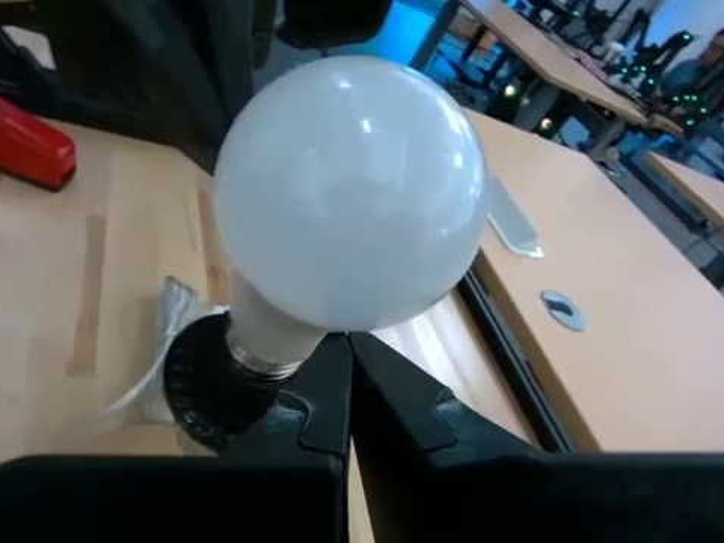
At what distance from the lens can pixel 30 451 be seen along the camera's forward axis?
28.8 cm

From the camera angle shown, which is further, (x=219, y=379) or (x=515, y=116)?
(x=515, y=116)

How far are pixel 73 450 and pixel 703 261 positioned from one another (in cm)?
185.9

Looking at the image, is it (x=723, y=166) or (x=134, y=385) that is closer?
(x=134, y=385)

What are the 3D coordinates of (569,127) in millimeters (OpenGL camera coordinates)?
(1431, 1003, -3551)

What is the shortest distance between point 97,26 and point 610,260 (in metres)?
1.005

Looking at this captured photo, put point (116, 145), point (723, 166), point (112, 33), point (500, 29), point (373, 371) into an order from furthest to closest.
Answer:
1. point (723, 166)
2. point (500, 29)
3. point (116, 145)
4. point (112, 33)
5. point (373, 371)

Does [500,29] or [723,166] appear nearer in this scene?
[500,29]

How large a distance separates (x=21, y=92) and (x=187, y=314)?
30.6 cm

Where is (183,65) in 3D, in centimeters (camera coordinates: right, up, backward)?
(-4.6, 5.3, -12.1)

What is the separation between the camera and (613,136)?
129.82 inches

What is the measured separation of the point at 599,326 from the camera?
767mm

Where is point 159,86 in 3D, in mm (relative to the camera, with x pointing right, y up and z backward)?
(-55, 50, -127)

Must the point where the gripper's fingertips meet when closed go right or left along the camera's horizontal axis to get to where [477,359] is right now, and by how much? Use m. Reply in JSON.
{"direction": "right", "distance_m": 0.130}

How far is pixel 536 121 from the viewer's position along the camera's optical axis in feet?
9.459

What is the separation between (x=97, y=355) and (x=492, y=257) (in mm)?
568

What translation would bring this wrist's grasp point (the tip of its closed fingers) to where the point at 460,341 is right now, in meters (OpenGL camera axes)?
(0.113, -0.064, -0.476)

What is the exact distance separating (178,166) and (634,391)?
0.648 metres

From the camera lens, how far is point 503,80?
3.597 metres

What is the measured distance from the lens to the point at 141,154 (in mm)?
532

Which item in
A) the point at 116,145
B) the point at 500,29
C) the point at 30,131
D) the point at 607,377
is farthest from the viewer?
the point at 500,29

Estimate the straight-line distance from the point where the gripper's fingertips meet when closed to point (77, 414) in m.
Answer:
0.294

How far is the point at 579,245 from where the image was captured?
95.7cm

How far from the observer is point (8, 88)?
46.7cm

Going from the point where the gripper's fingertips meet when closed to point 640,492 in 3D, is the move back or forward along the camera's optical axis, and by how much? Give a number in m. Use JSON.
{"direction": "back", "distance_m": 0.072}

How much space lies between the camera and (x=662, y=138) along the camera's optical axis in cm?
368.2

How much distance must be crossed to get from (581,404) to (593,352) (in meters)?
0.122
